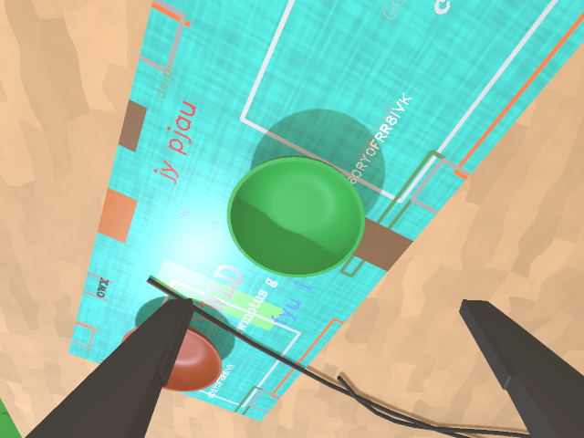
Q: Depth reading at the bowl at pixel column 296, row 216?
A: 11.5 inches
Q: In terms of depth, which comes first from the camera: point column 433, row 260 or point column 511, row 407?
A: point column 433, row 260
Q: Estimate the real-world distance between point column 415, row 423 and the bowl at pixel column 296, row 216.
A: 13.2 inches
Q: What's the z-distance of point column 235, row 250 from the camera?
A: 12.6 inches
